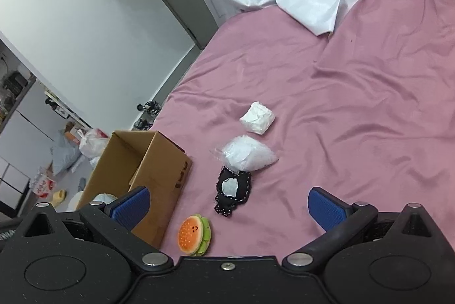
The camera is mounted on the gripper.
> Going by the photo, to move the cardboard box at (134, 159) to where the white soft block at (258, 117) is, would you go right or left?
A) left B) right
B) right
> Is the white soft block at (258, 117) narrow enough to fit between the fingers when they open to 0.03 m?
A) No B) Yes
A) No
